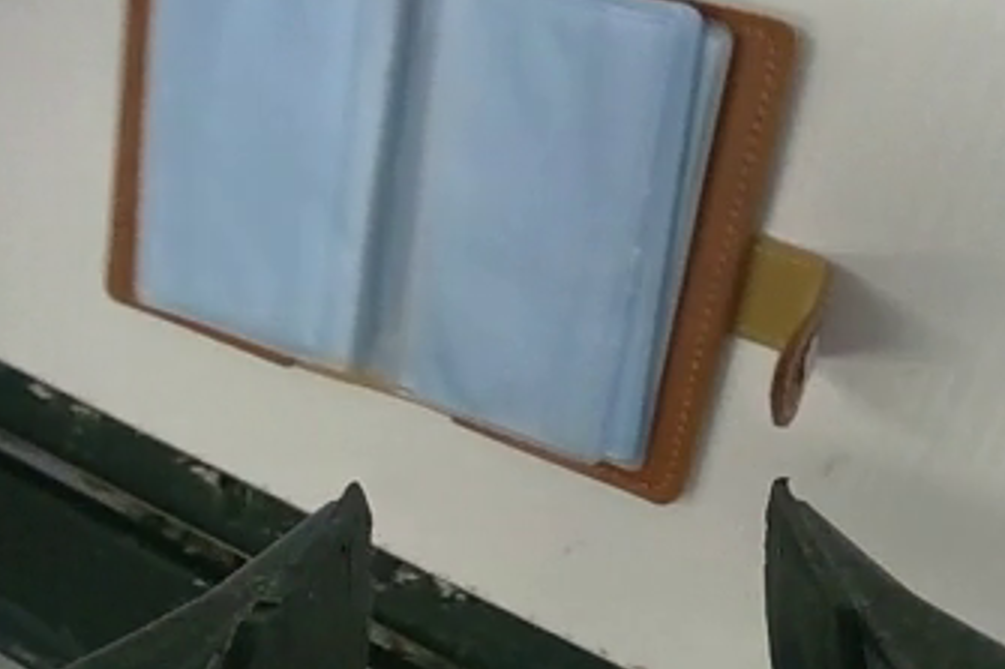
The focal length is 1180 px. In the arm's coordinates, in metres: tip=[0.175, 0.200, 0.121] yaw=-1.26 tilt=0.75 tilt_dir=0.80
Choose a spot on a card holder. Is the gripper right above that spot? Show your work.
Card holder: at (481, 160)
Where the gripper would land: (774, 375)
Offset right in the image: about -0.063 m
Offset up in the image: about 0.041 m
Image right, in the arm's axes = (cos(yaw), sin(yaw)) = (cos(-1.26), sin(-1.26)) = (0.306, -0.952)
Image up, in the arm's axes = (-sin(yaw), cos(yaw)) = (0.952, 0.306)
Move = offset right * image right + offset up * image up = -0.063 * (0.306, -0.952) + 0.041 * (0.952, 0.306) = (0.020, 0.073) m
Target = tip + move = (0.175, 0.200) + (0.020, 0.073) = (0.195, 0.273) m
Length of the move = sqrt(0.020^2 + 0.073^2) = 0.076 m
Lined up (within 0.02 m)? 0.076 >= 0.02, so no
